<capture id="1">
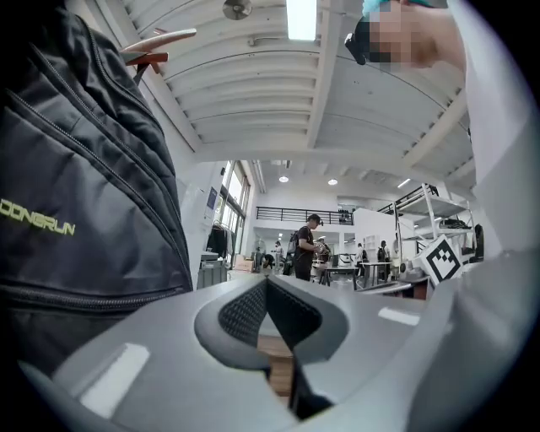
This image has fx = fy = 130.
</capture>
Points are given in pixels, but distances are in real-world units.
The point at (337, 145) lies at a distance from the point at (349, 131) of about 31 cm.
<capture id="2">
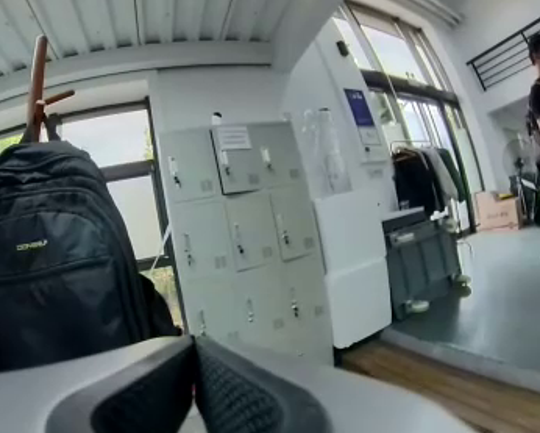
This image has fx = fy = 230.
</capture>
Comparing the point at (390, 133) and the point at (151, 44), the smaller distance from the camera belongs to the point at (151, 44).
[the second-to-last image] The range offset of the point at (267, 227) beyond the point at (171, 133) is 574 cm.
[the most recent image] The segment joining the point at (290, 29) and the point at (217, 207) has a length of 172 cm.
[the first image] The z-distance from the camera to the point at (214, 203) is 292 cm.
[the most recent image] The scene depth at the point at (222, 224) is 133 cm.
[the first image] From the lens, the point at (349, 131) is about 152 cm away.
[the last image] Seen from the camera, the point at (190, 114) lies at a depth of 178 cm.
